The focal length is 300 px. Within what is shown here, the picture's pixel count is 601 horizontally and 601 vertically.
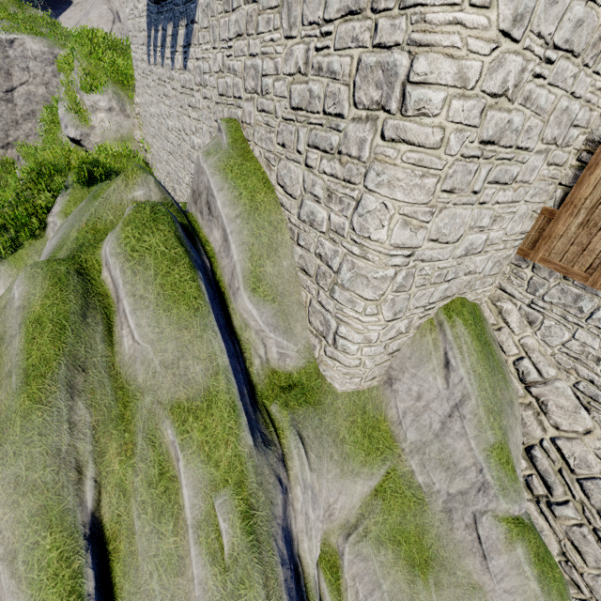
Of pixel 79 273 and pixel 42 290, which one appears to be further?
pixel 79 273

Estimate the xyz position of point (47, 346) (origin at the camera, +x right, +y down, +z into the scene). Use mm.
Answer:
(-3365, 606, 3996)

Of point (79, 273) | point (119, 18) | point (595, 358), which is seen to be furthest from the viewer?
point (119, 18)

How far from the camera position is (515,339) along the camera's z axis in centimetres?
650

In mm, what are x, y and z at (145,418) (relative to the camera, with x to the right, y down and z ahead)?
(-2121, 1609, 4102)

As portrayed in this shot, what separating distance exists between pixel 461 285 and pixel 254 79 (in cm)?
563

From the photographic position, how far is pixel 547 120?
4211 mm

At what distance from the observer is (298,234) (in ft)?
18.5

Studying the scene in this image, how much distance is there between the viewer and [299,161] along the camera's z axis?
5156mm

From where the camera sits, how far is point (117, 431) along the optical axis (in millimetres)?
4039

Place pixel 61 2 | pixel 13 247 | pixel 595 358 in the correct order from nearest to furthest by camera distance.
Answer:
pixel 595 358 → pixel 13 247 → pixel 61 2

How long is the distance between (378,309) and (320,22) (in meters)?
4.13

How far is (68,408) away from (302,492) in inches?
144

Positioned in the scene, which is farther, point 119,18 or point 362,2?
point 119,18

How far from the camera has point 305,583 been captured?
5109 mm

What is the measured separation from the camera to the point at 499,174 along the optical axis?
14.1ft

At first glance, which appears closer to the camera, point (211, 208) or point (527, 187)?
point (527, 187)

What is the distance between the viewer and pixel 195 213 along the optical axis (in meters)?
7.00

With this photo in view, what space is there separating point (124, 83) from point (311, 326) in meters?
21.4

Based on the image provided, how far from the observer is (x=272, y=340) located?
5703 mm

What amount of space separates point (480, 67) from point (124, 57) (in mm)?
27807

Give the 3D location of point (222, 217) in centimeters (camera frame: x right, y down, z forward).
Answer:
(-155, -165, 596)

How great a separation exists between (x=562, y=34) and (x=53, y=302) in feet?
23.7
